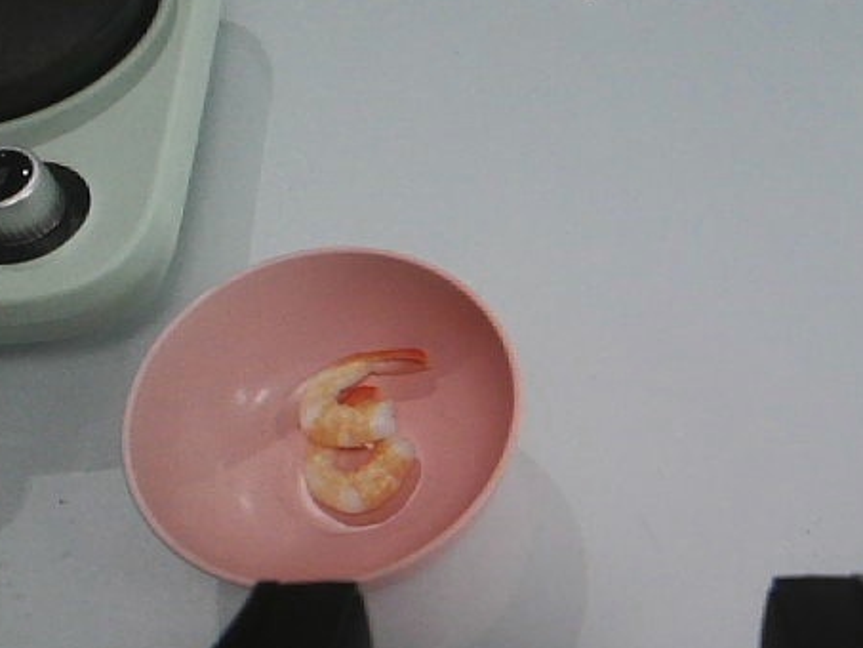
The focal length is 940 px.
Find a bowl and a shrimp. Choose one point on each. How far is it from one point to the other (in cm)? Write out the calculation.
Bowl: pixel (214, 441), depth ≈ 34.8 cm
Shrimp: pixel (345, 416), depth ≈ 35.6 cm
Offset across the image ≈ 4.8 cm
Depth offset = 35.6 − 34.8 = 0.8 cm
Total distance = √(offset across the image² + depth offset²) = √(4.8² + 0.8²) = 4.9 cm
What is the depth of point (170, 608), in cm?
34.8
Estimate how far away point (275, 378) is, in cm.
36.8
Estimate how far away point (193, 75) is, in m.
0.41
